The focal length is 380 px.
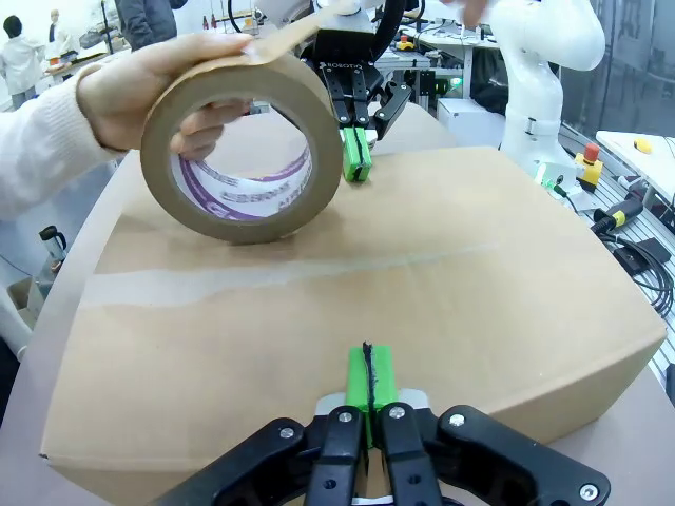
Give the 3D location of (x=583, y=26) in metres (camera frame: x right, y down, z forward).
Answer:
(0.387, -0.361, 0.427)

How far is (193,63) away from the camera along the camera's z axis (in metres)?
0.194

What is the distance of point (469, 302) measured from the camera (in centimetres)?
19.3

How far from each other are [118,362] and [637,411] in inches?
14.64

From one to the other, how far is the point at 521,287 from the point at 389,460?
0.504 feet

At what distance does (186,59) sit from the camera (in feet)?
0.628

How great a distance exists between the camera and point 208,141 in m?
0.230

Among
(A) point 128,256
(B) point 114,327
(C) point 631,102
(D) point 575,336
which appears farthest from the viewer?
(C) point 631,102

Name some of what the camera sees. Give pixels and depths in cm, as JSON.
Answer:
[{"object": "emergency-stop button", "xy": [590, 157], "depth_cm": 72.8}, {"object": "box", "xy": [422, 286], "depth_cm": 20.4}, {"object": "tape roll", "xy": [240, 148], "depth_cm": 61.5}]

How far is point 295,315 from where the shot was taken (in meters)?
0.193

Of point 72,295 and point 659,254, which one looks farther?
point 659,254

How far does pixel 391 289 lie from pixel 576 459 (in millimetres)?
192

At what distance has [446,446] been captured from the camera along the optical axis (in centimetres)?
9.0

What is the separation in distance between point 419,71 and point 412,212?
197.2cm

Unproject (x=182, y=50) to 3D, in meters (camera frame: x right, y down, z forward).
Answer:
(-0.090, -0.122, 0.189)

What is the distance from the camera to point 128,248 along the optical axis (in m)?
0.244

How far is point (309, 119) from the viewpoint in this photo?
7.56 inches

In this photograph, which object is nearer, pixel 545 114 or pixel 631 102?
pixel 545 114
